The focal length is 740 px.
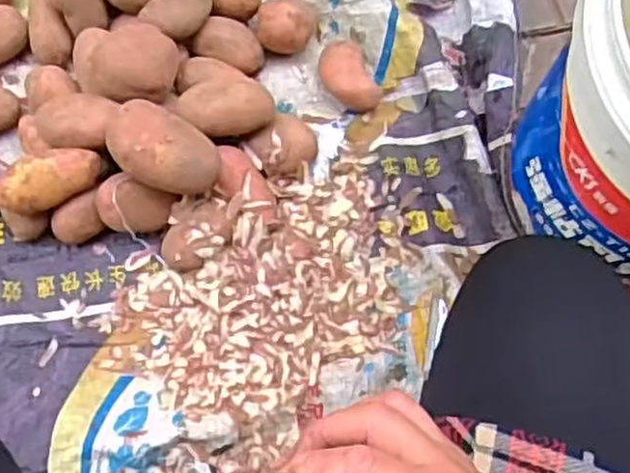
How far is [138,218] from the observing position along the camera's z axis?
824 mm

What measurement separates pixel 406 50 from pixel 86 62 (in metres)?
0.379

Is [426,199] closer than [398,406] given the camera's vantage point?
No

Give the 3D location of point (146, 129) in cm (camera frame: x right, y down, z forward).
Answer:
(-17.8, -11.2, 77.7)

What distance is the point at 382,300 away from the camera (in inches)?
33.66

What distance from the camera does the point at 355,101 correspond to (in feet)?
2.954

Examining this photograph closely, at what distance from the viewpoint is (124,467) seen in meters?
0.771

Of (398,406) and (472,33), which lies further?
(472,33)

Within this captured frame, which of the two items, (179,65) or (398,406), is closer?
(398,406)

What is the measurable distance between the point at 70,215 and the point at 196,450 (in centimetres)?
29.3

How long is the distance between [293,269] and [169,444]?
0.774 ft

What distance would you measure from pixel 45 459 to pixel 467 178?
56.0 centimetres

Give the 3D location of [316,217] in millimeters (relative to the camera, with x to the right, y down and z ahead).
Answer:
(2, -22, 874)

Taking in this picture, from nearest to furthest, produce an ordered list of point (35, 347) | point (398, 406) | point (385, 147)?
point (398, 406) → point (35, 347) → point (385, 147)

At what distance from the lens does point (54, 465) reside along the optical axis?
0.758 meters

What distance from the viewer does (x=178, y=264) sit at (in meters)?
0.826

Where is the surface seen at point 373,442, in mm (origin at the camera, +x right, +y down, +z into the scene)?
(27, 94, 337)

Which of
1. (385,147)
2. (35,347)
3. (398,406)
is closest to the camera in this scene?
(398,406)

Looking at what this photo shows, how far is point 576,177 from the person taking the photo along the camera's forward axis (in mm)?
675

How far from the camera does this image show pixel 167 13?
0.859 m

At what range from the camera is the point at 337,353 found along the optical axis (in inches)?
32.55

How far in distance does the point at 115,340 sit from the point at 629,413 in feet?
1.780

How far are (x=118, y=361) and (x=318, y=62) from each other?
0.440 meters
